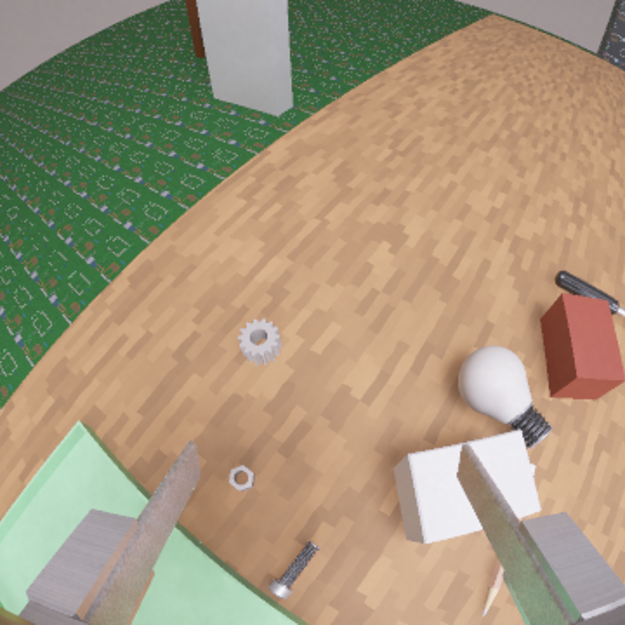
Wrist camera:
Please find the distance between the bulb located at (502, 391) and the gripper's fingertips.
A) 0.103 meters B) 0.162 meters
B
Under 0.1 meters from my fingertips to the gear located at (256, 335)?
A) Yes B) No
B
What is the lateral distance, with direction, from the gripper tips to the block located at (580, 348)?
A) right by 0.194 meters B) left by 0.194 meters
A
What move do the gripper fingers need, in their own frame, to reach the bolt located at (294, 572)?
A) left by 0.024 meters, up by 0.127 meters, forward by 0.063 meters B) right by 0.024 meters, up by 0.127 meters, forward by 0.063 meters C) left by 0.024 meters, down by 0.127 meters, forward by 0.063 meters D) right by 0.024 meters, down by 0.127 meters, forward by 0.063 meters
C
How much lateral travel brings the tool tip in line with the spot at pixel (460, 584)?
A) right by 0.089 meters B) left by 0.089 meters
A
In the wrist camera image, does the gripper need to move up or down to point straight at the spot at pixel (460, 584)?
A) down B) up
A
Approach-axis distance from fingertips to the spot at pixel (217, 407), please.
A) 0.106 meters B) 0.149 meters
B
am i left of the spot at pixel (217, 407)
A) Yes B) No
B
